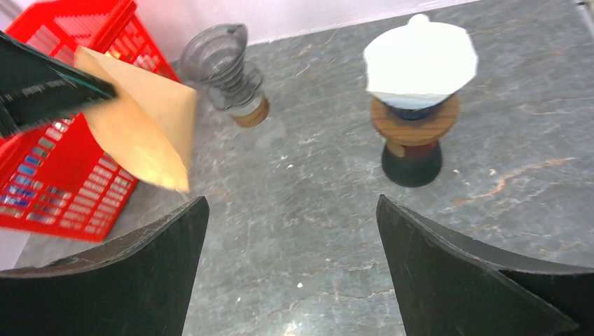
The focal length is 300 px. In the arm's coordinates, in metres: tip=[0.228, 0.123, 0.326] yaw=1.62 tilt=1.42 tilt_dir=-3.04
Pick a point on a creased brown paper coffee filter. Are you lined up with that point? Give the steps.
Creased brown paper coffee filter: at (141, 125)
Spot straight below the gripper: (367, 292)
Gap right in the picture ≈ -0.141 m
Gap up in the picture ≈ 0.101 m
Picture right, in the arm's axes = (cos(yaw), sin(yaw)) = (cos(1.62), sin(1.62)) = (-0.049, 0.999)
Picture up, in the arm's axes = (-sin(yaw), cos(yaw)) = (-0.999, -0.049)
Move = gap right × picture right + gap up × picture up = -0.141 × (-0.049, 0.999) + 0.101 × (-0.999, -0.049) = (-0.094, -0.146) m
Goal = tip + move = (0.228, 0.123) + (-0.094, -0.146) = (0.134, -0.023) m
Length of the move = √((-0.094)² + (-0.146)²) = 0.174 m
Lined up (within 0.02 m)? 0.174 ≥ 0.02, so no
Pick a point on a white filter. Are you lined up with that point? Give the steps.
White filter: at (422, 59)
Spot straight below the gripper: (367, 292)
Gap right in the picture ≈ 0.101 m
Gap up in the picture ≈ 0.176 m
Picture right, in the arm's axes = (cos(yaw), sin(yaw)) = (cos(1.62), sin(1.62)) = (-0.049, 0.999)
Picture up, in the arm's axes = (-sin(yaw), cos(yaw)) = (-0.999, -0.049)
Move = gap right × picture right + gap up × picture up = 0.101 × (-0.049, 0.999) + 0.176 × (-0.999, -0.049) = (-0.181, 0.092) m
Goal = tip + move = (0.228, 0.123) + (-0.181, 0.092) = (0.047, 0.215) m
Length of the move = √((-0.181)² + 0.092²) = 0.203 m
Lined up (within 0.02 m)? 0.203 ≥ 0.02, so no
